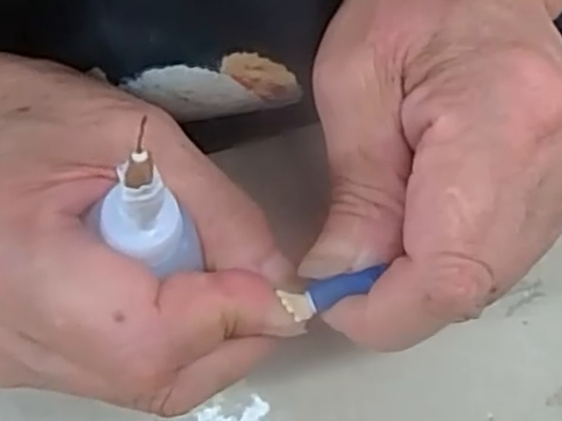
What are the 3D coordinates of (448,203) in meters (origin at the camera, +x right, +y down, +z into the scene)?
(0.035, -0.002, 0.159)

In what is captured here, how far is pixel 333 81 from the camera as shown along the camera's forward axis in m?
0.18

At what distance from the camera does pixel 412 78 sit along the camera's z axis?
176 mm

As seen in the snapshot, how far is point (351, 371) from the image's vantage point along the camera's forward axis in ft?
0.75

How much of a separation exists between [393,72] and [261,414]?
111 mm

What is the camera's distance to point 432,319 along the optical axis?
0.17 metres

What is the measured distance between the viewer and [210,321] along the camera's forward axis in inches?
6.83

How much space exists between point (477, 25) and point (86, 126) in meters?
0.09

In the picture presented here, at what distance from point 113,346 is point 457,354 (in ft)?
0.36

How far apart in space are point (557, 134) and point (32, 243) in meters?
0.11

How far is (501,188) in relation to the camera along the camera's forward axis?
159mm

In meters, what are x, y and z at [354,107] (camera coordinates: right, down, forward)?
(0.018, -0.024, 0.182)

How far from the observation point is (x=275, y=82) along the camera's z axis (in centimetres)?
20.9

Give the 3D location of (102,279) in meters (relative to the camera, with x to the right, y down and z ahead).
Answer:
(-0.036, 0.014, 0.162)

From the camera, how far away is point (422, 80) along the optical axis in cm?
17.3

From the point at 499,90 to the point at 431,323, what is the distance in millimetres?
53

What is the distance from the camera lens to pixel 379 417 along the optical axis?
22.6cm
